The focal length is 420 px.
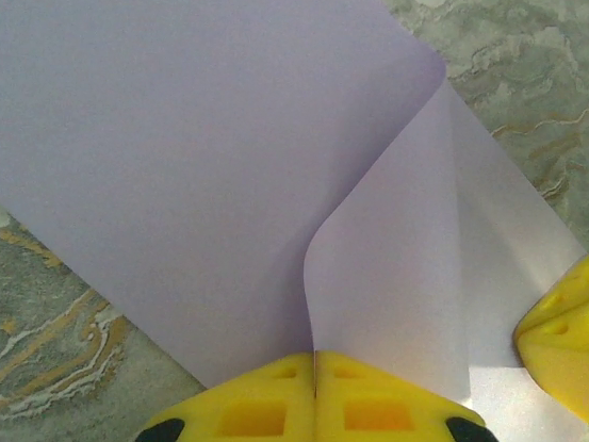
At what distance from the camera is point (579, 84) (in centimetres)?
13.0

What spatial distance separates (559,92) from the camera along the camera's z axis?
0.13 metres

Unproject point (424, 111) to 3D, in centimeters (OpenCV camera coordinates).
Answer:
(3.5, -2.9, 11.1)

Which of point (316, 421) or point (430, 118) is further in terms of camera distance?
point (430, 118)

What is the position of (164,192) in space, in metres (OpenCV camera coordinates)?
(-0.028, -0.006, 0.090)

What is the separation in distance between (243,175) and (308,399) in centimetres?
5.0

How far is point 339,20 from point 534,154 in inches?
2.73

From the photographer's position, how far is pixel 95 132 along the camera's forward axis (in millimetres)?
86

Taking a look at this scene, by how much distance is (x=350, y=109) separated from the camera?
0.342 feet

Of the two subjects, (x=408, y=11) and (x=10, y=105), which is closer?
(x=10, y=105)

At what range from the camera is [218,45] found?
9.6cm

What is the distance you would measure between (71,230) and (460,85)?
104 mm

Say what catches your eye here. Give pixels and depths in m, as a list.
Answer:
- paper (174, 123): 0.091 m

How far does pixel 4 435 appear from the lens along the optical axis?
78mm

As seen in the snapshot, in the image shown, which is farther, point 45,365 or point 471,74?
point 471,74

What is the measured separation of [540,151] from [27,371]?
0.460 feet

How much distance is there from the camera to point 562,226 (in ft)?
0.40

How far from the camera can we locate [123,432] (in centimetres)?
8.3
